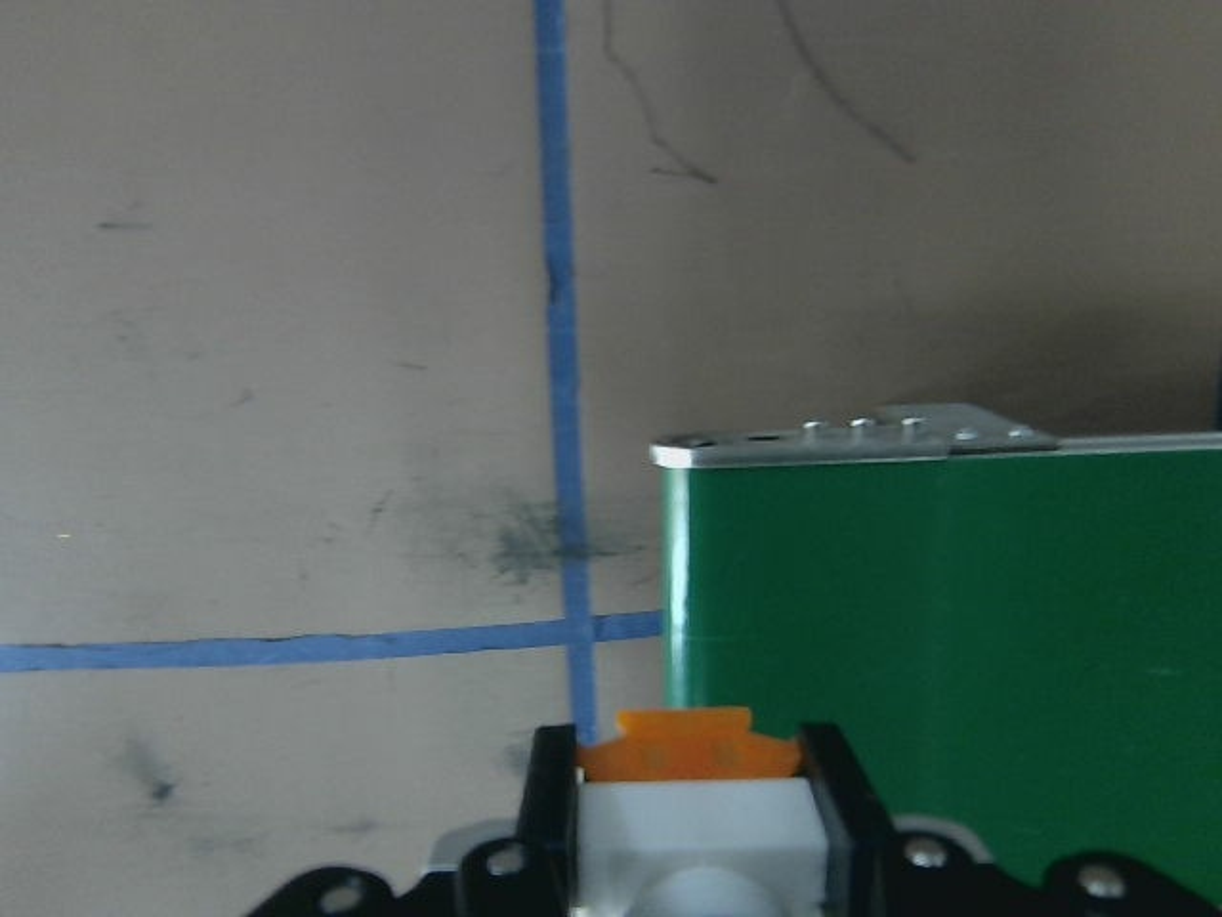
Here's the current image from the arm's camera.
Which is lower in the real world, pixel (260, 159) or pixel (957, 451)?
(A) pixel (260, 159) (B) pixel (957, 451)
A
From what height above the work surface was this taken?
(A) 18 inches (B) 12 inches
B
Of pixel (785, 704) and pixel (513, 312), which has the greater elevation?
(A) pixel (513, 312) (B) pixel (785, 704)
B
